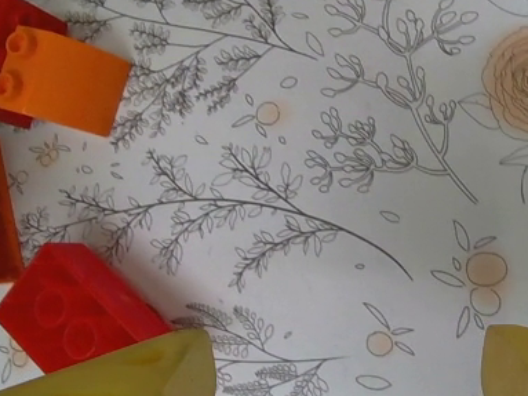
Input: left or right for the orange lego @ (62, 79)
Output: Left
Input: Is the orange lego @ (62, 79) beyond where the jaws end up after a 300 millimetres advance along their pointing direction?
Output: No
